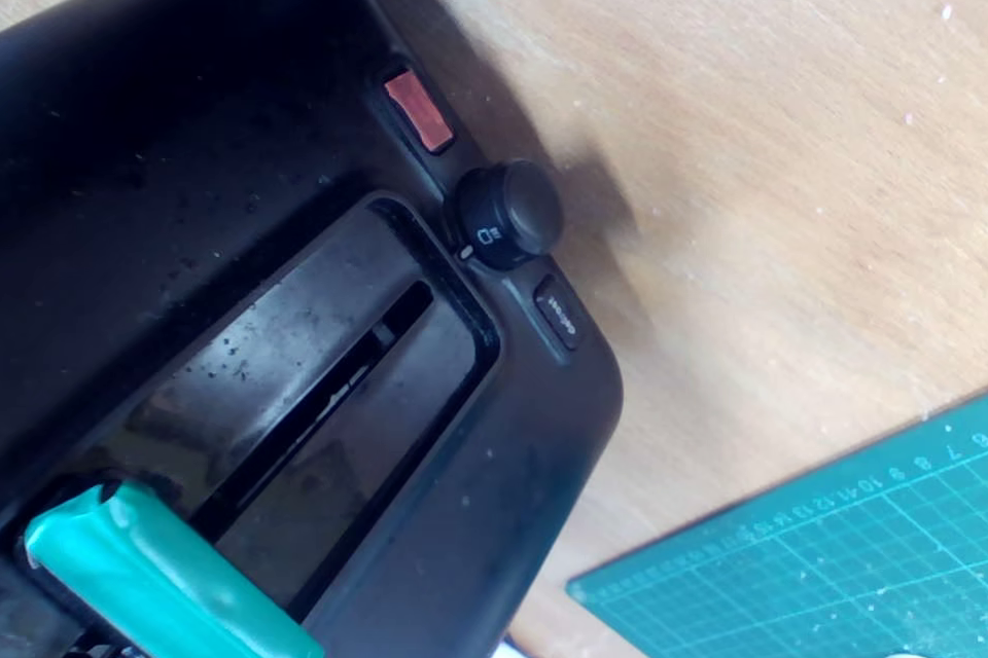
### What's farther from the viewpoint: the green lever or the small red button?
the small red button

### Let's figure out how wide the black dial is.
38 mm

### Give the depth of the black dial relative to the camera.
258 mm

